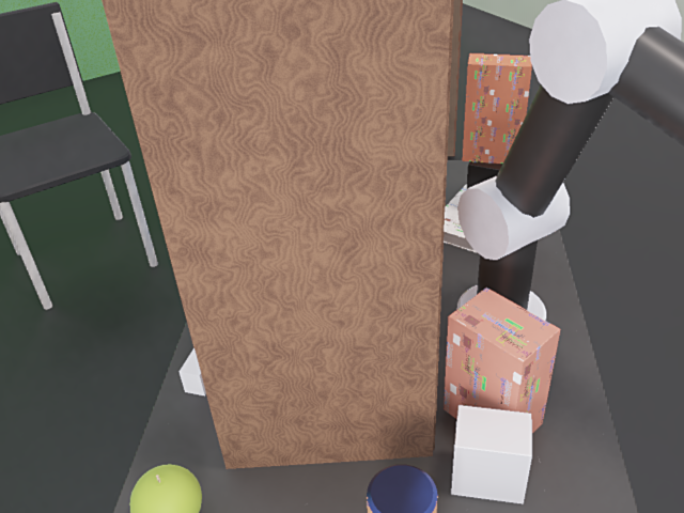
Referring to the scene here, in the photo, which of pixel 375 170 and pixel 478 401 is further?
pixel 478 401

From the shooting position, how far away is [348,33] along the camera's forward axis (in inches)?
19.68

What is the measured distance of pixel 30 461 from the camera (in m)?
1.89

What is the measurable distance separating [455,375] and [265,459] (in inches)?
9.55

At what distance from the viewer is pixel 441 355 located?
93.8 cm

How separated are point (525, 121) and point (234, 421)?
45.7 centimetres

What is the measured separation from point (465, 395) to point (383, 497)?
21.6cm

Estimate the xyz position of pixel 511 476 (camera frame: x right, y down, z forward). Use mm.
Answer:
(181, 234, 727)

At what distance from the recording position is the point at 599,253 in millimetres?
2456

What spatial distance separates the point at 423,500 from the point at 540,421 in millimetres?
260

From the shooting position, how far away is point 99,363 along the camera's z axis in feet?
7.11

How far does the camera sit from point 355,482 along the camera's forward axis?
2.590ft

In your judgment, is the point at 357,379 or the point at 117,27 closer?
the point at 117,27

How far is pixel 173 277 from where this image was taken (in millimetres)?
2488

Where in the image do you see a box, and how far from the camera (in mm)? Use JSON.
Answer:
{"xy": [492, 454], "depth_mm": 711}

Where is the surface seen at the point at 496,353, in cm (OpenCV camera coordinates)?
(16.5, 10.4, 73.1)

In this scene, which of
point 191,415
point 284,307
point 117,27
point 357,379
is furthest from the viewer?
point 191,415

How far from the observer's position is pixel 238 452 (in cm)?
79.7
